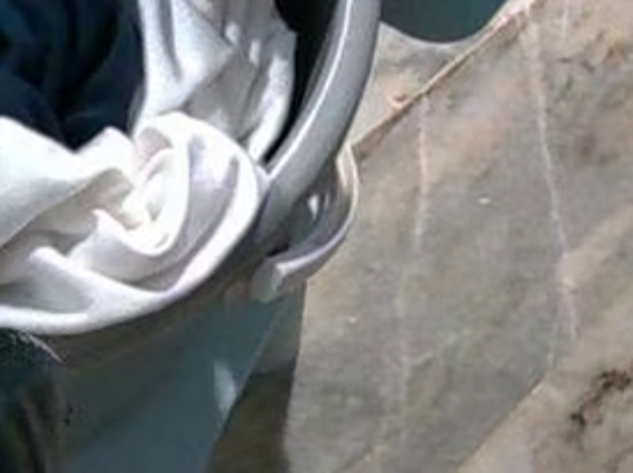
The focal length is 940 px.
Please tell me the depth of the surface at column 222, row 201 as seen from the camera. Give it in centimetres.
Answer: 27.8 cm
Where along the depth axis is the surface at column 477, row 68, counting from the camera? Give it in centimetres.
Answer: 110.8 cm
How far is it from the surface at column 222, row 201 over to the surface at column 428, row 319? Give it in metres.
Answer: 0.706 m
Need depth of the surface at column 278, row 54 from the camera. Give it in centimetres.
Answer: 33.8 cm
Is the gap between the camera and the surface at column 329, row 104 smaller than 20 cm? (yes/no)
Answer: No
